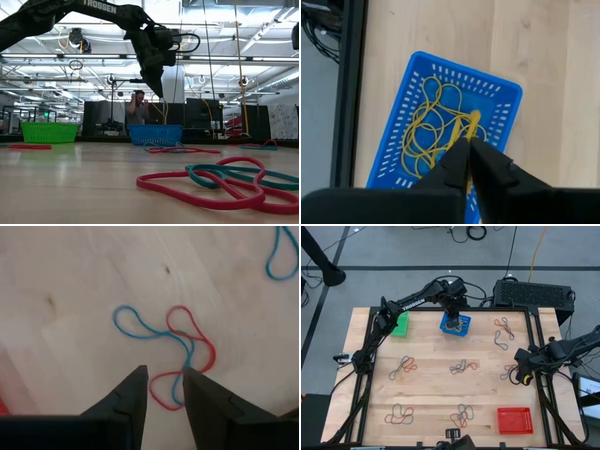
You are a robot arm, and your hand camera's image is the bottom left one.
the tabletop @ [72, 282] distance from point [258, 334] (m) ... 0.204
lens-to-tabletop @ [72, 282] distance (m) ... 0.216
point [146, 322] to point [240, 288] straight line (m) ... 0.103
d(point [276, 297], point [65, 274]) (m) ... 0.223
depth to point [40, 286] (m) ... 0.218
depth of point [146, 322] (m) ... 0.214
depth of point [258, 334] (m) ... 0.208
distance from camera to point [32, 388] (m) ... 0.222
